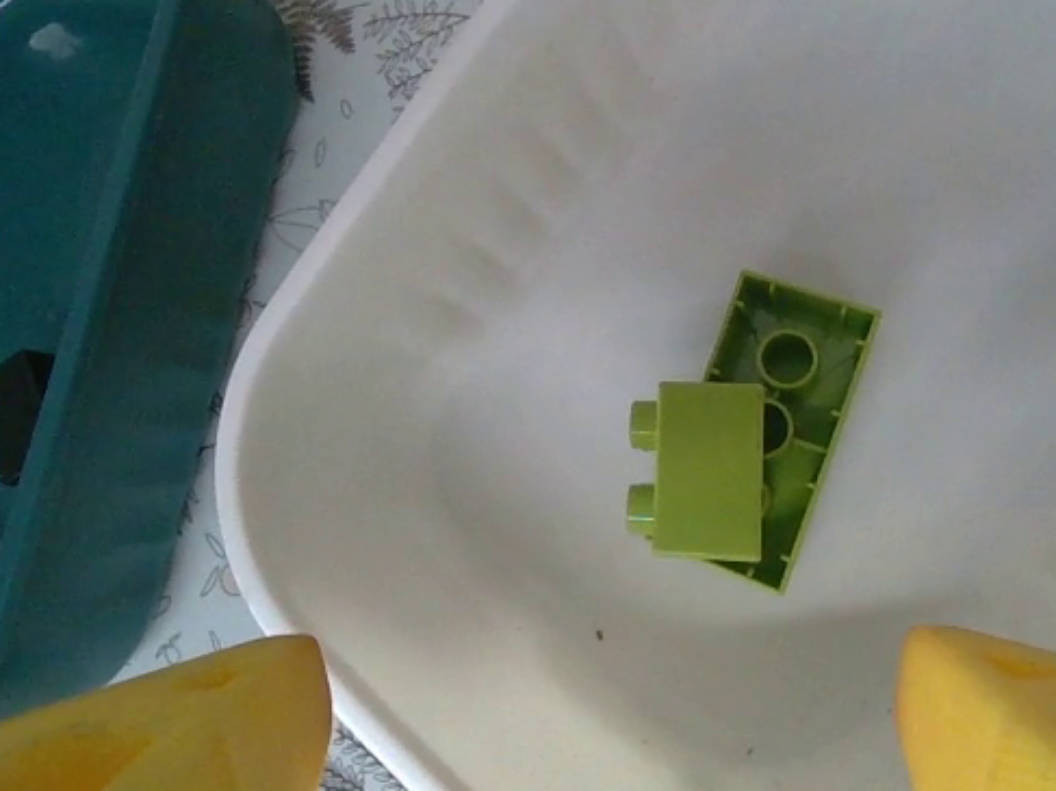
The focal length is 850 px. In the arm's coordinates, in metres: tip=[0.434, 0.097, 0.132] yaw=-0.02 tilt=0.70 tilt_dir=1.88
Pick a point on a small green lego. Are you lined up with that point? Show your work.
Small green lego: at (699, 510)
Where the gripper would land if lowered straight down: (733, 602)
Offset right in the picture ≈ 0.002 m
Offset up in the picture ≈ 0.020 m
Picture right, in the arm's axes = (cos(yaw), sin(yaw)) = (cos(-0.02), sin(-0.02)) = (1.000, -0.020)
Picture up, in the arm's axes = (-sin(yaw), cos(yaw)) = (0.020, 1.000)
Move = offset right * picture right + offset up * picture up = 0.002 * (1.000, -0.020) + 0.020 * (0.020, 1.000) = (0.002, 0.020) m
Target = tip + move = (0.434, 0.097) + (0.002, 0.020) = (0.436, 0.117) m
Length of the move = sqrt(0.002^2 + 0.020^2) = 0.02010 m
Lined up (within 0.02 m)? 0.02010 >= 0.02, so no
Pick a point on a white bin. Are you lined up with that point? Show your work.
White bin: at (959, 83)
Where the gripper would land if lowered straight down: (733, 602)
Offset right in the picture ≈ 0.063 m
Offset up in the picture ≈ 0.123 m
Picture right, in the arm's axes = (cos(yaw), sin(yaw)) = (cos(-0.02), sin(-0.02)) = (1.000, -0.020)
Picture up, in the arm's axes = (-sin(yaw), cos(yaw)) = (0.020, 1.000)
Move = offset right * picture right + offset up * picture up = 0.063 * (1.000, -0.020) + 0.123 * (0.020, 1.000) = (0.065, 0.122) m
Target = tip + move = (0.434, 0.097) + (0.065, 0.122) = (0.499, 0.219) m
Length of the move = sqrt(0.065^2 + 0.122^2) = 0.138 m
Lined up (within 0.02 m)? 0.138 >= 0.02, so no
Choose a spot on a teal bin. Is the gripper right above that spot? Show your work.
Teal bin: at (98, 66)
Where the gripper would land if lowered straight down: (733, 602)
Offset right in the picture ≈ -0.197 m
Offset up in the picture ≈ 0.170 m
Picture right, in the arm's axes = (cos(yaw), sin(yaw)) = (cos(-0.02), sin(-0.02)) = (1.000, -0.020)
Picture up, in the arm's axes = (-sin(yaw), cos(yaw)) = (0.020, 1.000)
Move = offset right * picture right + offset up * picture up = -0.197 * (1.000, -0.020) + 0.170 * (0.020, 1.000) = (-0.194, 0.174) m
Target = tip + move = (0.434, 0.097) + (-0.194, 0.174) = (0.240, 0.271) m
Length of the move = sqrt((-0.194)^2 + 0.174^2) = 0.261 m
Lined up (within 0.02 m)? 0.261 >= 0.02, so no
